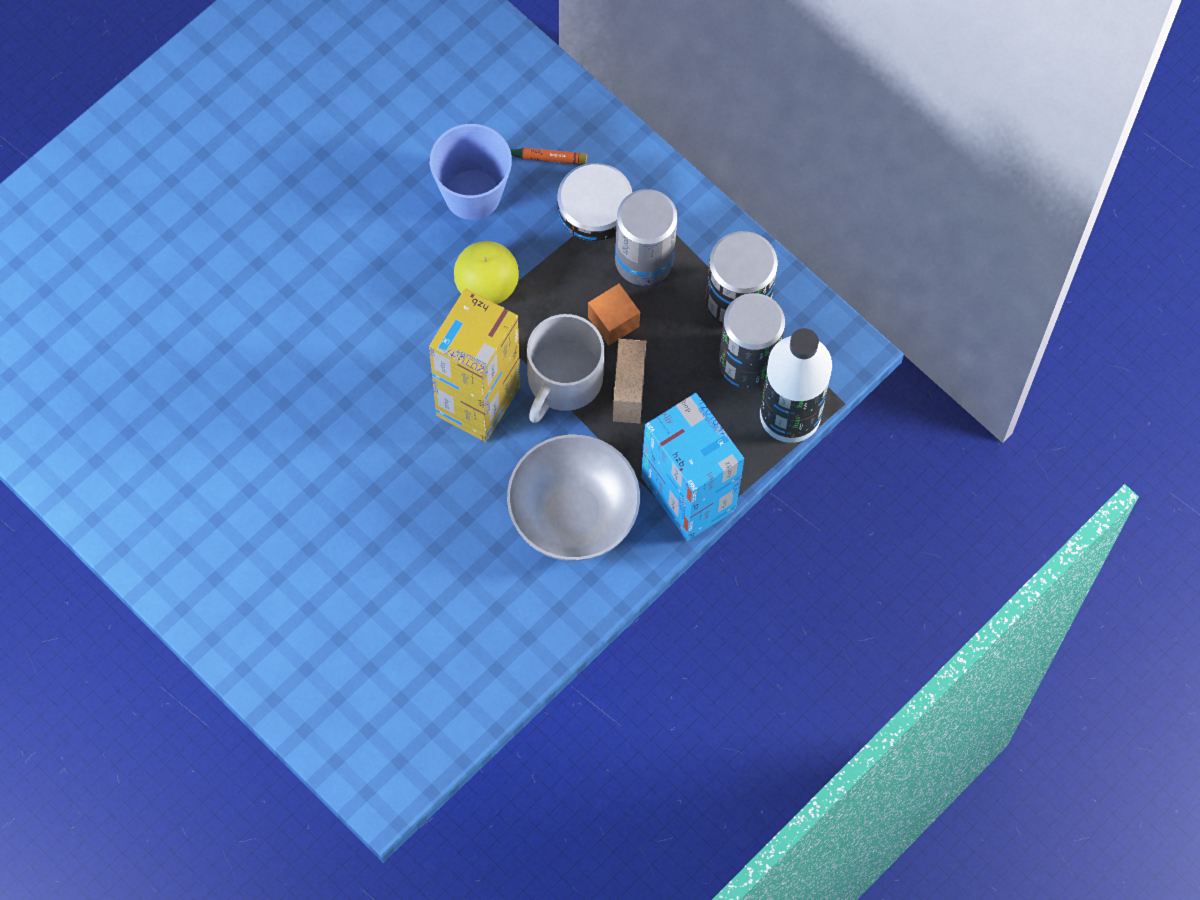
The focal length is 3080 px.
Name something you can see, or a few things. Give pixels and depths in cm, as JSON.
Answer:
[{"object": "box", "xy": [629, 381], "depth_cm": 335.0}, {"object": "can", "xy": [645, 237], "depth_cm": 334.7}]

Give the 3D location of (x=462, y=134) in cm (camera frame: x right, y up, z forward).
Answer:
(-15.4, 35.3, 344.3)

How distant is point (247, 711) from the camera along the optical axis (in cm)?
328.3

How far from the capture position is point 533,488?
3.363 m

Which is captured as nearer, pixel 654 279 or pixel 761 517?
pixel 654 279

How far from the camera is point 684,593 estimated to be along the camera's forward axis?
4.276 meters

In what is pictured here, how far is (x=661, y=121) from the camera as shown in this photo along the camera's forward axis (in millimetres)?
4472

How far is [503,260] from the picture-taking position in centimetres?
340.2

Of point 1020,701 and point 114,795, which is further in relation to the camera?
point 114,795

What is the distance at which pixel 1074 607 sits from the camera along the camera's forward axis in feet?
11.696

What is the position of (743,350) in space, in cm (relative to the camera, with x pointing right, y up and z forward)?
(15.5, 10.7, 331.6)

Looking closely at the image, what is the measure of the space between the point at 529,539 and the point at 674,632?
0.963m

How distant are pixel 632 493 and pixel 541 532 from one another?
0.108 metres

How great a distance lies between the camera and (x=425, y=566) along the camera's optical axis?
10.966 ft

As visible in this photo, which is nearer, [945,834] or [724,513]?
[724,513]

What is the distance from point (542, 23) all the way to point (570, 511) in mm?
1411

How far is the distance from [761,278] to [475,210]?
34.2 cm

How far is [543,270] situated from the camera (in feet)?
11.369
